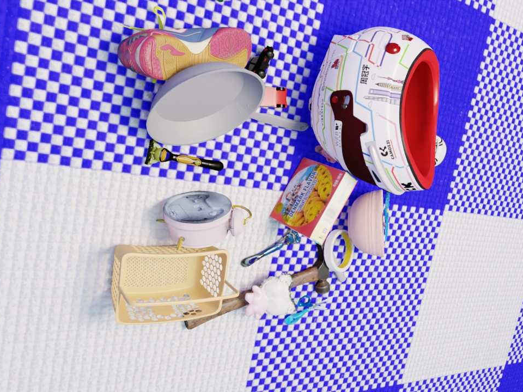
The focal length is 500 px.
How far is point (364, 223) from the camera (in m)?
1.060
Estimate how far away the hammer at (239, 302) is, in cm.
103.2
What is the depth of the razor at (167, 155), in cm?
88.3
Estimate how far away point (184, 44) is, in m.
0.771
